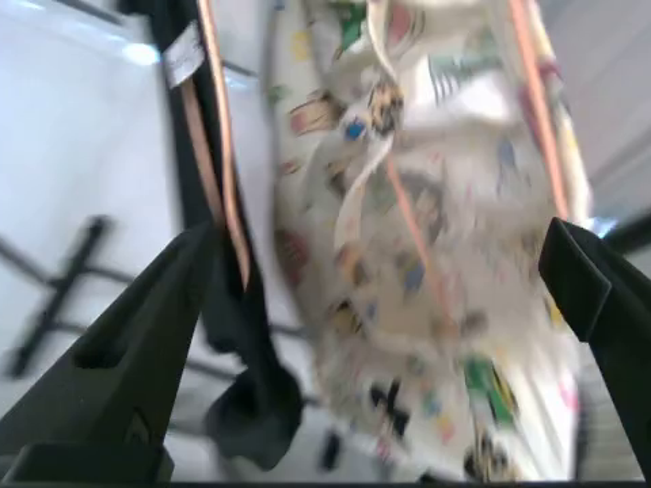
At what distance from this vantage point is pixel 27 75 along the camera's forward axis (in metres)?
1.25

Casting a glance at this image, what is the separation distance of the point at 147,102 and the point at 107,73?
14.8 centimetres

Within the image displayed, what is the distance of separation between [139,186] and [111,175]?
0.08m

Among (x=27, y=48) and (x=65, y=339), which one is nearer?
(x=65, y=339)

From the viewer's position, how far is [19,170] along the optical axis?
1156mm

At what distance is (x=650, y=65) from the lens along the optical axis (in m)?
0.95

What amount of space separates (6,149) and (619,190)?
1.76 meters

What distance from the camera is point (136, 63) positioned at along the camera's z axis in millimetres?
1329

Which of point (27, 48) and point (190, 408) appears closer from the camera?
point (190, 408)

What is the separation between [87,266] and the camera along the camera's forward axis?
3.574ft

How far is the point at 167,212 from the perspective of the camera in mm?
1177

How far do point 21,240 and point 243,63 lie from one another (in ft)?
2.54

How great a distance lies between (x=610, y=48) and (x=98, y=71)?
135.2 centimetres

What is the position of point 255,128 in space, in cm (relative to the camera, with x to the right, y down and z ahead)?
(-20.5, -34.5, 131.4)

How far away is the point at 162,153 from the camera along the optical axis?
1.24 meters

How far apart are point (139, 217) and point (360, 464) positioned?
82.9 centimetres

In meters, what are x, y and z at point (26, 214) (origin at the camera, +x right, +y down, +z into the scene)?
(-0.744, -0.073, 1.118)

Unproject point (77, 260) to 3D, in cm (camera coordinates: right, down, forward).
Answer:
(-59.5, 4.1, 108.0)

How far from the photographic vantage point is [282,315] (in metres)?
1.11

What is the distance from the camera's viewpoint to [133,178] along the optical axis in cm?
120.0
